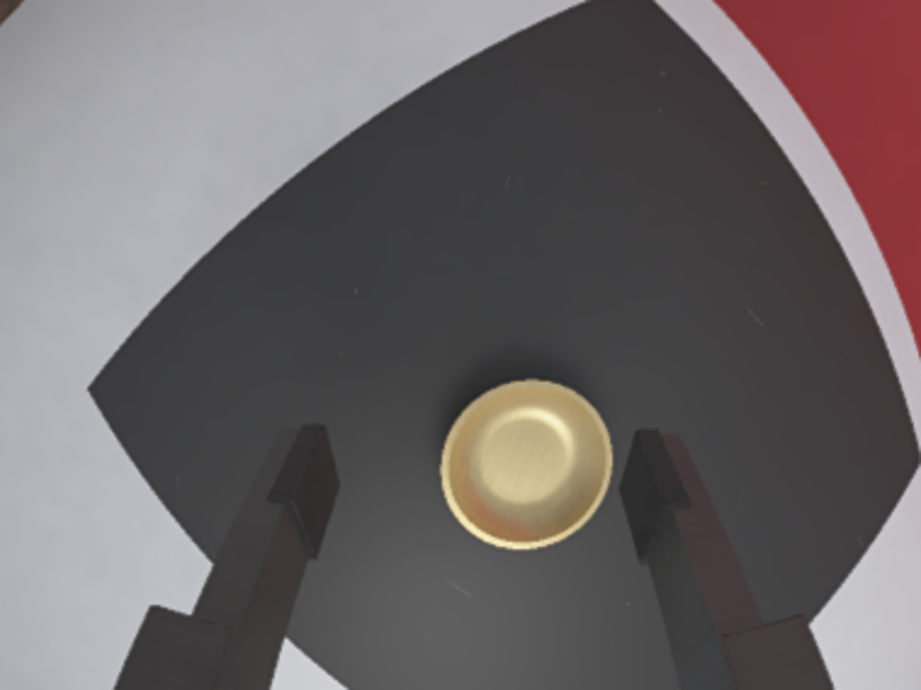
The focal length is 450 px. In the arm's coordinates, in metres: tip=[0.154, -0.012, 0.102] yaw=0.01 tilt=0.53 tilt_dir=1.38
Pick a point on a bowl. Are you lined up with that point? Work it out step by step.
Bowl: pixel (526, 465)
Where the gripper would land: (463, 427)
Error right in the picture ≈ 0.032 m
Error up in the picture ≈ -0.020 m
Picture right, in the arm's axes = (cos(yaw), sin(yaw)) = (cos(0.01), sin(0.01)) = (1.000, 0.010)
Picture up, in the arm's axes = (-sin(yaw), cos(yaw)) = (-0.010, 1.000)
Move = error right × picture right + error up × picture up = 0.032 × (1.000, 0.010) + (-0.020) × (-0.010, 1.000) = (0.032, -0.020) m
Goal = tip + move = (0.154, -0.012) + (0.032, -0.020) = (0.186, -0.032) m
Length of the move = √(0.032² + (-0.020)²) = 0.038 m
Lined up (within 0.02 m)? 0.038 ≥ 0.02, so no
